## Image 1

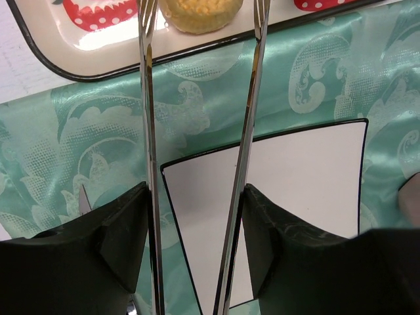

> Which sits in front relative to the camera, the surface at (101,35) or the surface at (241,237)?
surface at (101,35)
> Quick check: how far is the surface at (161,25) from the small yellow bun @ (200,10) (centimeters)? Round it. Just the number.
4
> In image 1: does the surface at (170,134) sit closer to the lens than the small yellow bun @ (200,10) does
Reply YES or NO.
NO
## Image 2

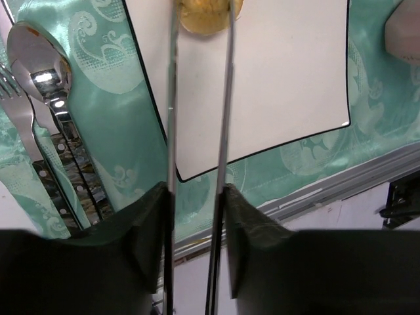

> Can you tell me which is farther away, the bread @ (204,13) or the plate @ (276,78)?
plate
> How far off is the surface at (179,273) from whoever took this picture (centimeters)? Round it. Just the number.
35
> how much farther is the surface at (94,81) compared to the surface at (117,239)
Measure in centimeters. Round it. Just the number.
16
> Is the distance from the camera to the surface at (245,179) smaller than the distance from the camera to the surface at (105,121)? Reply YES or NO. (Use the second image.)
NO
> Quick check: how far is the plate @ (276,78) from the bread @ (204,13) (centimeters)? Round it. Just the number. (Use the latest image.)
11
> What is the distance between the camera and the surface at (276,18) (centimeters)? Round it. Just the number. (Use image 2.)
24
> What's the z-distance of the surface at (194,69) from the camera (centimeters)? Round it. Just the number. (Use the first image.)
23
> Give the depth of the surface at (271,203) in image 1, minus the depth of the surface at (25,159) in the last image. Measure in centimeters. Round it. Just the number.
-13
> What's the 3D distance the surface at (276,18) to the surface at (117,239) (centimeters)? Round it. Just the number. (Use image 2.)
25
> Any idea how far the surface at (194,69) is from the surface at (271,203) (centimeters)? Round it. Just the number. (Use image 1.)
16
